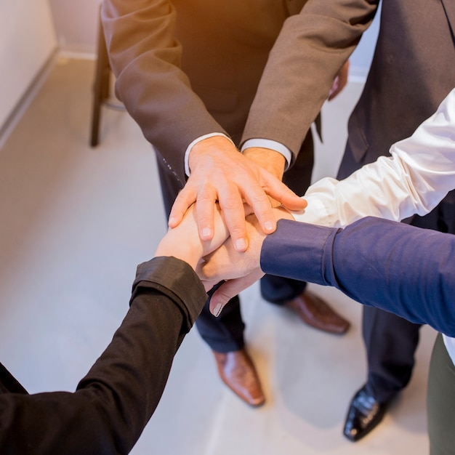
camera-to-brown leather shoe at pixel (317, 313) distance:
2.38 m
camera range to the surface at (340, 244):
1.47 m
farther target (the surface at (38, 339), the surface at (174, 227)):
the surface at (38, 339)
Euclidean the surface at (268, 117)–the brown leather shoe at pixel (317, 313):
0.84 m
Euclidean the surface at (174, 227)–the surface at (38, 339):
0.89 m
range to the surface at (268, 117):
1.72 m
